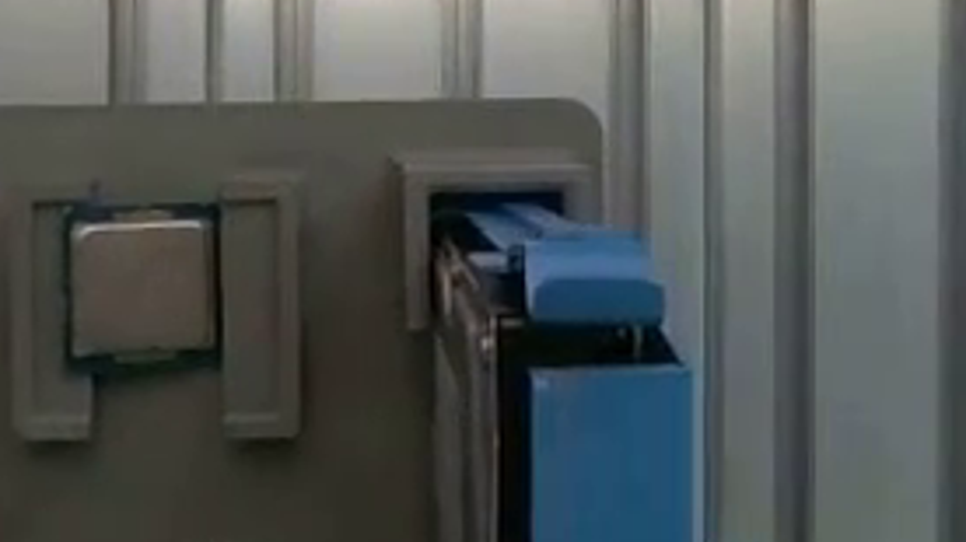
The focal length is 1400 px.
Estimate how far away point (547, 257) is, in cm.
17.6
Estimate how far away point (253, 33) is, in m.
0.332
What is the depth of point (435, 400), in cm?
30.3
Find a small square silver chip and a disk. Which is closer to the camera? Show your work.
Small square silver chip: pixel (148, 284), depth ≈ 31.3 cm
Disk: pixel (572, 431), depth ≈ 17.2 cm
Depths: 17.2 < 31.3
Closer to the camera: disk
